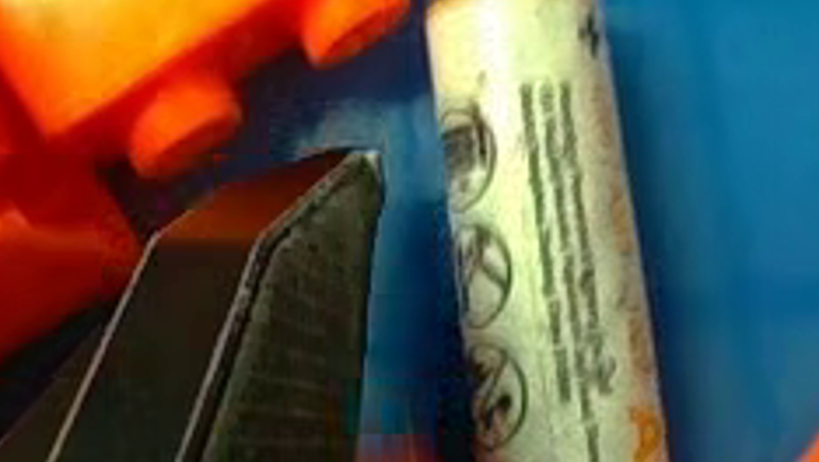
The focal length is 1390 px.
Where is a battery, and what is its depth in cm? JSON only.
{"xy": [558, 309], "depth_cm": 10.3}
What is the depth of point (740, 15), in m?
0.119
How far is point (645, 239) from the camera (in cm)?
11.5
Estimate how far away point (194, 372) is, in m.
0.069
